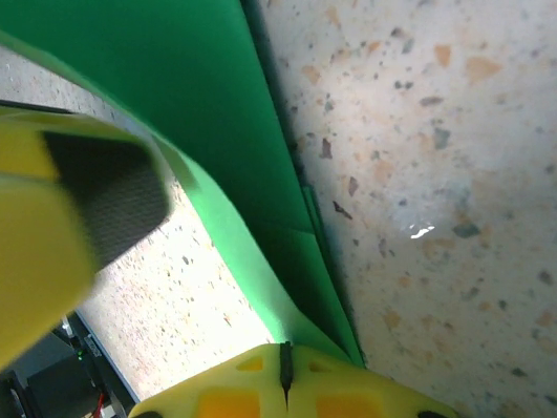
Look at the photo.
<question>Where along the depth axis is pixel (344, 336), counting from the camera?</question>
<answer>Maybe 7.6 cm.</answer>
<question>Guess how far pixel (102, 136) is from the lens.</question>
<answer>I'd say 7.5 cm.</answer>
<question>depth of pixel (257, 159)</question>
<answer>Approximately 7.5 cm.</answer>
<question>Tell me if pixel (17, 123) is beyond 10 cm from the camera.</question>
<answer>no</answer>
